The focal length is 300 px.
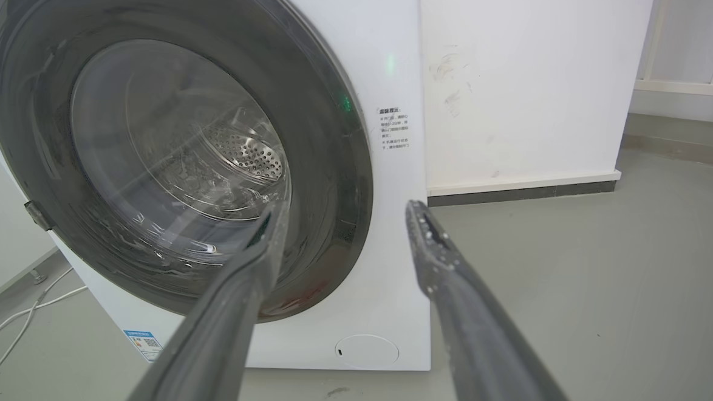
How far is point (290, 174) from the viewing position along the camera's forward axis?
0.34 m

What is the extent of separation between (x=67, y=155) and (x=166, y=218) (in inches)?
5.85

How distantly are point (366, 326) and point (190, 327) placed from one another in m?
0.48

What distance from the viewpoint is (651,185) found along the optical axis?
38.30 inches

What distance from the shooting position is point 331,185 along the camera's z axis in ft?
1.04

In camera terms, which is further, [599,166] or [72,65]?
[599,166]

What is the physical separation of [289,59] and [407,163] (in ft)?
0.55

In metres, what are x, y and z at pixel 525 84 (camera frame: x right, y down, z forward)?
(0.468, -0.321, 0.835)

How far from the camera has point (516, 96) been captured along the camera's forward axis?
2.797 ft

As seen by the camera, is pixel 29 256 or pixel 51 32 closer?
pixel 51 32

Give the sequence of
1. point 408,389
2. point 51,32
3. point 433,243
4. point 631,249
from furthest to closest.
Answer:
point 631,249, point 408,389, point 51,32, point 433,243

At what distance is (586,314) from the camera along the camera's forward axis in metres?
0.64

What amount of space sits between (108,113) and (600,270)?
3.350ft

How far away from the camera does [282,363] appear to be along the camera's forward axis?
1.934 feet

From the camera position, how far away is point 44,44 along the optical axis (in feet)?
0.93

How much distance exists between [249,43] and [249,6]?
3.0 cm

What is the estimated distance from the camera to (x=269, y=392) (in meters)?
0.59

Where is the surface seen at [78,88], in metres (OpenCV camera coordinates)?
(-0.332, -0.134, 0.329)

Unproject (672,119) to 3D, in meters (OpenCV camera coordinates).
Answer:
(1.094, -0.278, 1.027)

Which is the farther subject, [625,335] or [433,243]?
[625,335]

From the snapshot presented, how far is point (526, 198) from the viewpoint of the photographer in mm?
1018

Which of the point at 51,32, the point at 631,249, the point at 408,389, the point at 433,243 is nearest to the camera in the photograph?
the point at 433,243

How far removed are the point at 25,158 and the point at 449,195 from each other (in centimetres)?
101.8
